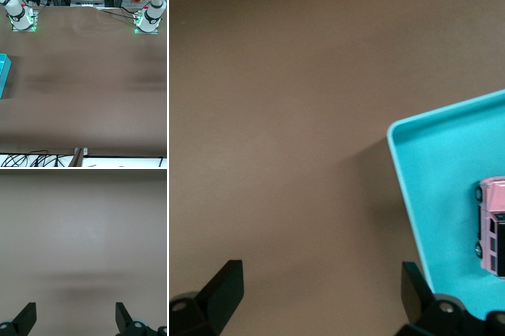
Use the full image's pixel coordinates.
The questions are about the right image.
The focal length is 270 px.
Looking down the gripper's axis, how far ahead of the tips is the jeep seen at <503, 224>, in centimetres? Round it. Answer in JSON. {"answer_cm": 16}
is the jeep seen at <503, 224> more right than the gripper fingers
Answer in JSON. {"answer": true}
